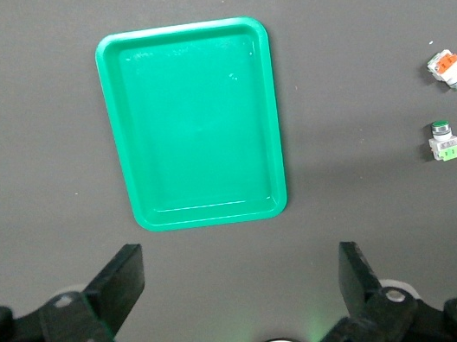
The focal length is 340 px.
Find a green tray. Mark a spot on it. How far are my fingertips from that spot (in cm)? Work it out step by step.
Where the fingertips would meet: at (242, 265), depth: about 16.4 cm
Green tray: at (189, 99), depth: about 55.0 cm
Ahead = object depth - fingertip depth = 55.0 - 16.4 = 38.6 cm
Right of the fingertips: about -10.9 cm
Down from the fingertips: about -12.6 cm
Total distance = sqrt(ahead^2 + right^2 + down^2) = sqrt(38.6^2 + (-10.9)^2 + (-12.6)^2) = 42.0 cm
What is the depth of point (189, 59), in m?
0.533
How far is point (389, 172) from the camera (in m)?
0.588
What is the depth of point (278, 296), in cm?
64.8
